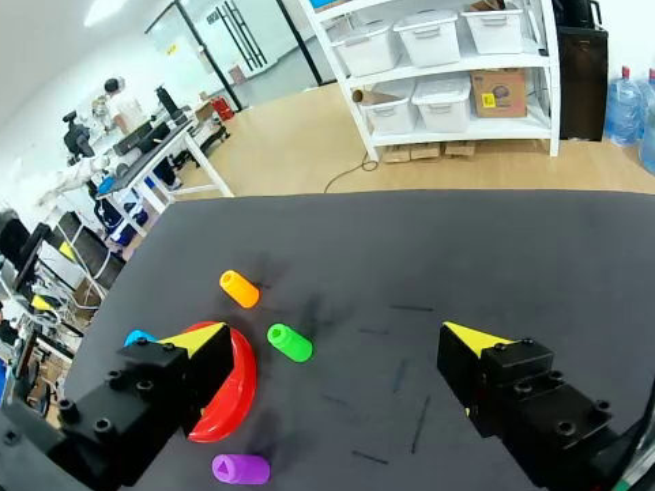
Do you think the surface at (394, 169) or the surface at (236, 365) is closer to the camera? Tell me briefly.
Pretty sure it's the surface at (236, 365).

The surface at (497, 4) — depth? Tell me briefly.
79.7cm or so.

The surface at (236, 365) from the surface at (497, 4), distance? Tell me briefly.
They're about 161.4cm apart.

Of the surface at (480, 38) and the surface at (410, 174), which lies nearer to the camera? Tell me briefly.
The surface at (480, 38) sits closer.

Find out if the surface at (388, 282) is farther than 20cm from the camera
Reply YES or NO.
YES.

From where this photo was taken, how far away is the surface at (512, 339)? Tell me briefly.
22.0cm, roughly.

